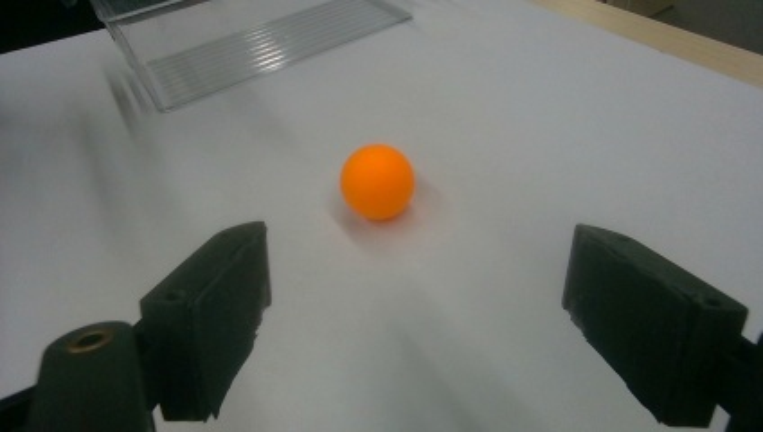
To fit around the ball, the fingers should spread 3.8 centimeters.
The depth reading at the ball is 19.7 centimeters.
